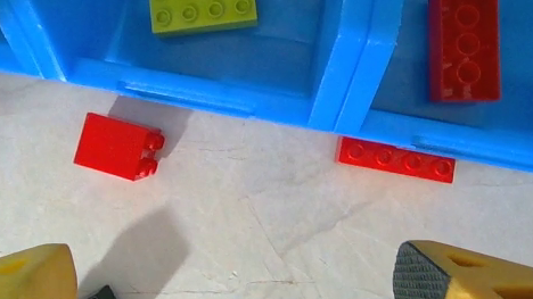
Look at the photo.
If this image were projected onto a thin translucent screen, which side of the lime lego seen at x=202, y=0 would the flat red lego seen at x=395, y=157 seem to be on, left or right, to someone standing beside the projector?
Right

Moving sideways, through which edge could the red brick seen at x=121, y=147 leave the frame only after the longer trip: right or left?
Right

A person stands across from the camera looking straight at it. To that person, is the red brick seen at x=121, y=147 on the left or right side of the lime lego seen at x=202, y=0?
Right

